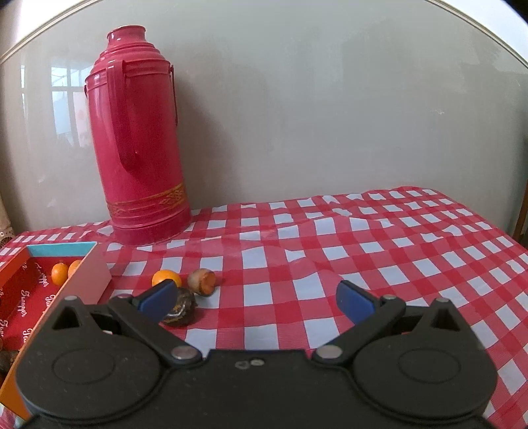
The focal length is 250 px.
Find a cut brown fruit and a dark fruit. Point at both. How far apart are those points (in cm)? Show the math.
Cut brown fruit: at (202, 281), depth ≈ 24.9 cm
Dark fruit: at (181, 309), depth ≈ 21.4 cm
Offset in the image plane ≈ 2.3 cm
Depth offset = 24.9 − 21.4 = 3.5 cm
Straight-line distance = √(offset in the image plane² + depth offset²) = √(2.3² + 3.5²) = 4.2 cm
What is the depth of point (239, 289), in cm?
26.9
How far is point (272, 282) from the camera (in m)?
0.28
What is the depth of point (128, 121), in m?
0.27
